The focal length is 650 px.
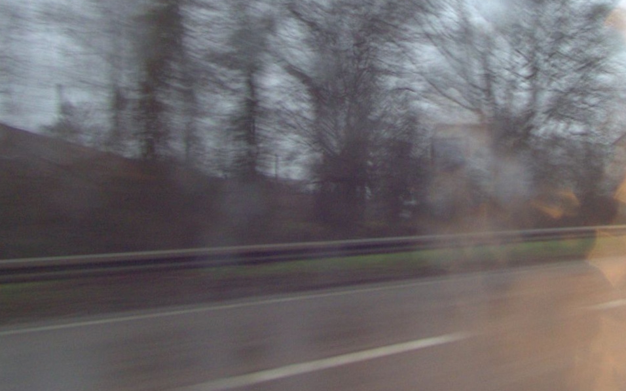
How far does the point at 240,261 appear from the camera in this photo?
36.7ft

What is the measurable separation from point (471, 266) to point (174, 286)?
253 inches

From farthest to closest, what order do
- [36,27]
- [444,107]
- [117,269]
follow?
1. [444,107]
2. [36,27]
3. [117,269]

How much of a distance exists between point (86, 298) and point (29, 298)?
71 cm

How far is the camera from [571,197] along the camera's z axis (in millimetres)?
23962

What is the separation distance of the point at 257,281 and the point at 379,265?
3124 millimetres

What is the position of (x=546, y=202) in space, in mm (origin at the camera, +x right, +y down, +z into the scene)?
(8956, 276, 24384)

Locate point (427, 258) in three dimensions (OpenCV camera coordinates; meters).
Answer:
(2.57, 1.35, 14.42)

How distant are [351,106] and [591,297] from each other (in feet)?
28.7

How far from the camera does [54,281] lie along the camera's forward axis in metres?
10.6

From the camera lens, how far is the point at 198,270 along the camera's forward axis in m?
12.4

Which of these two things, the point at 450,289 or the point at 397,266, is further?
the point at 397,266

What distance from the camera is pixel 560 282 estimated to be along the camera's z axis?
1118 centimetres

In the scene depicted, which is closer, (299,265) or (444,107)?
(299,265)

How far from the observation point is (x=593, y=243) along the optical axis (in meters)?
18.4

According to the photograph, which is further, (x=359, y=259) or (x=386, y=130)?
(x=386, y=130)

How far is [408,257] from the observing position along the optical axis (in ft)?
46.8

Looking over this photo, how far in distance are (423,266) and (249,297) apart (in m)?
4.54

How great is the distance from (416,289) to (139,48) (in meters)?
7.32

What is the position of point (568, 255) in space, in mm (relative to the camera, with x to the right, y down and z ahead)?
(6432, 1446, 15946)

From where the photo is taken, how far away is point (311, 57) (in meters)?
18.0

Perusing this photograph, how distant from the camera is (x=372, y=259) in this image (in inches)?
551

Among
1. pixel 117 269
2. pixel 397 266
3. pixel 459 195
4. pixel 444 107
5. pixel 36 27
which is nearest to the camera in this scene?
pixel 117 269
